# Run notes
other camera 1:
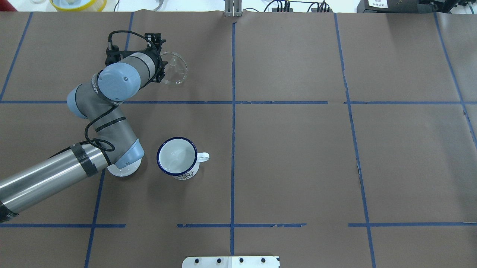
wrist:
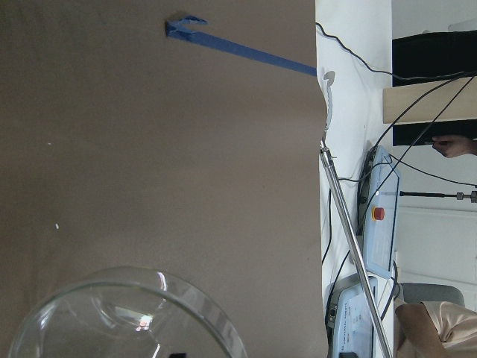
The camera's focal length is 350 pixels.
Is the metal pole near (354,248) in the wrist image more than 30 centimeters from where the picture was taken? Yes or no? yes
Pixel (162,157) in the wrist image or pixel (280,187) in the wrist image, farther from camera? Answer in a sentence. Pixel (280,187) in the wrist image is the more distant one.
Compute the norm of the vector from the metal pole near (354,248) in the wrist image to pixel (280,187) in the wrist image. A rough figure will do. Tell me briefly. Estimated: 39 centimeters.
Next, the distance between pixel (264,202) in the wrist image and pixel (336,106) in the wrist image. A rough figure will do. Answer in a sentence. I'd say 42 centimeters.
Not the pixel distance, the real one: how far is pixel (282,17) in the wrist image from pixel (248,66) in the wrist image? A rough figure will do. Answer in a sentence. My estimate is 8 centimeters.
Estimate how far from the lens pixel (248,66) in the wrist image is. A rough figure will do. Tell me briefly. 31 centimeters, roughly.
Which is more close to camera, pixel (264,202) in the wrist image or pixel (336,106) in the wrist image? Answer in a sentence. That's pixel (264,202) in the wrist image.
